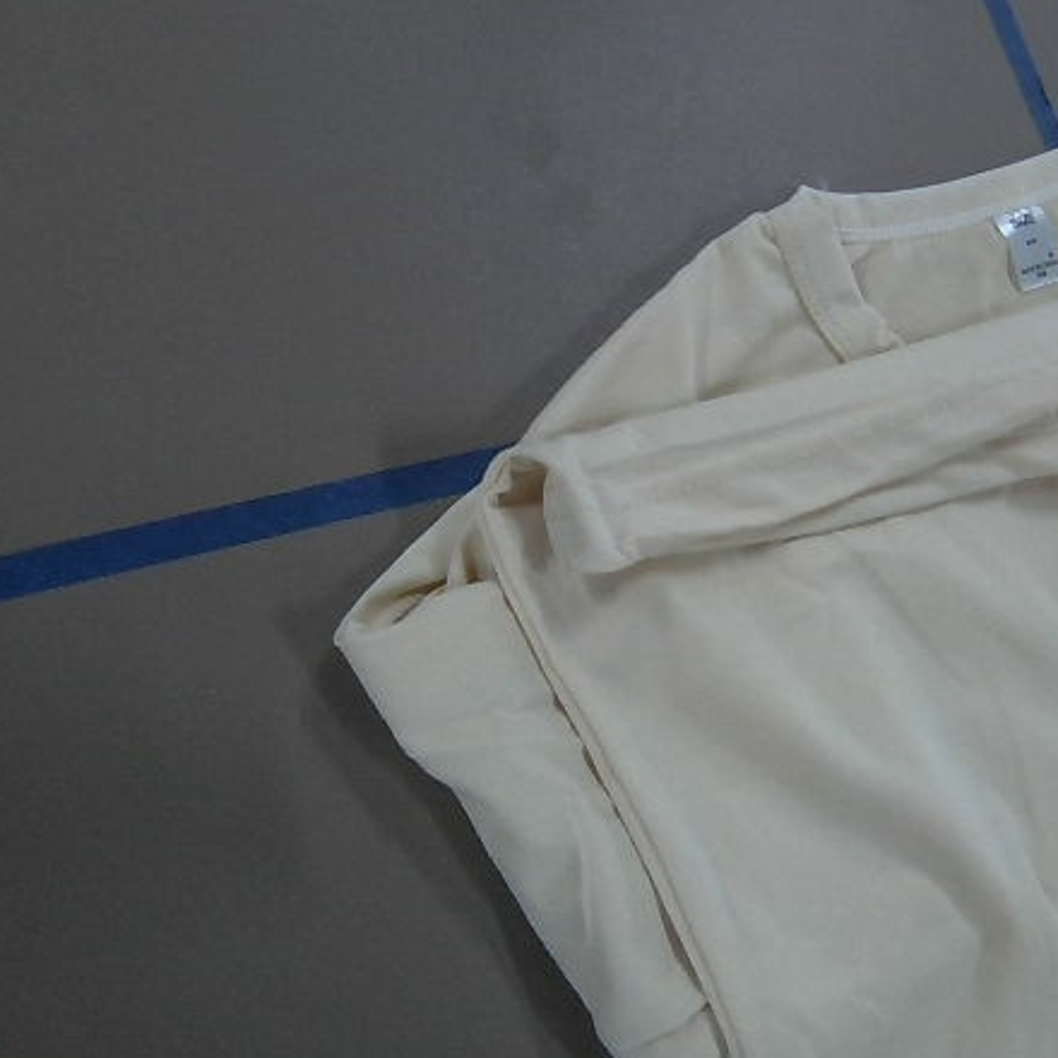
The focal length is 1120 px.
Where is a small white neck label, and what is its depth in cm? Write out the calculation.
Location: (1030, 229)
Opposite edges: (1019, 210), (1044, 283)
Span in the image = √((1044 - 1019)² + (283 - 210)²) = 77 px
Physical span ≈ 2.5 cm
Depth = focal length × physical span / span in the image = 1120 × 2.5 / 77 = 36.4 cm
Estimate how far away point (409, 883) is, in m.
0.256
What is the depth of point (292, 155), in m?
0.289
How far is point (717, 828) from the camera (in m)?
0.261
